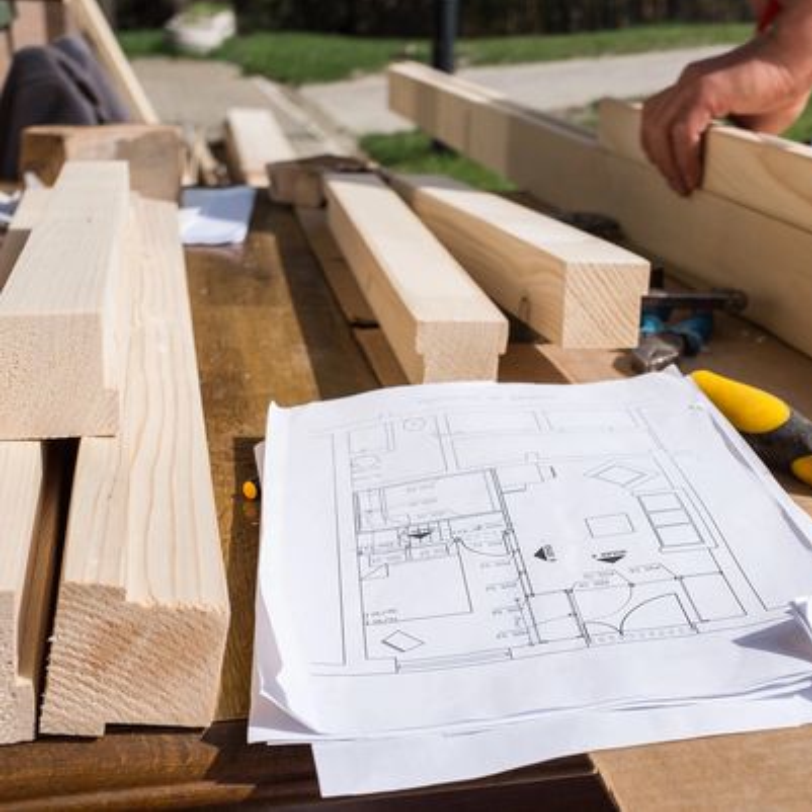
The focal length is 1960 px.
What is the distance between the camera and the wooden plank seen at 142,527 (inches)?

Roughly 29.1 in.

